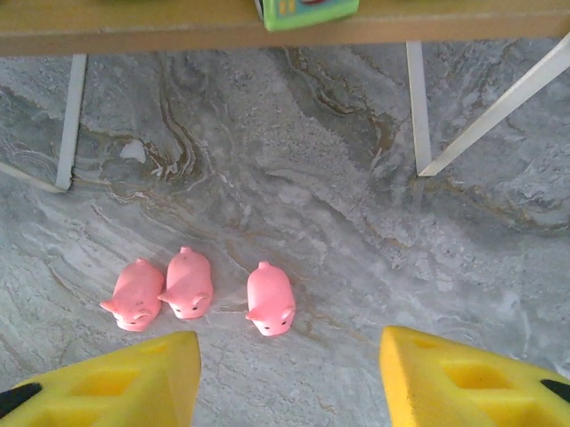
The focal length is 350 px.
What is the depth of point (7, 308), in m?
0.256
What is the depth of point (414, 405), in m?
0.071
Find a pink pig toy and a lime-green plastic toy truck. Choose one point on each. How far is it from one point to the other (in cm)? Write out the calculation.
Pink pig toy: at (270, 294), depth ≈ 22.7 cm
Lime-green plastic toy truck: at (280, 13), depth ≈ 9.9 cm
Offset in the image plane ≈ 11.0 cm
Depth offset = 22.7 - 9.9 = 12.8 cm
Distance = sqrt(offset in the image plane^2 + depth offset^2) = sqrt(11.0^2 + 12.8^2) = 16.9 cm
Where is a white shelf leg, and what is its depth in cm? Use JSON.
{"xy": [555, 62], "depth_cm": 12.4}
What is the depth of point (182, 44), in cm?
11.8
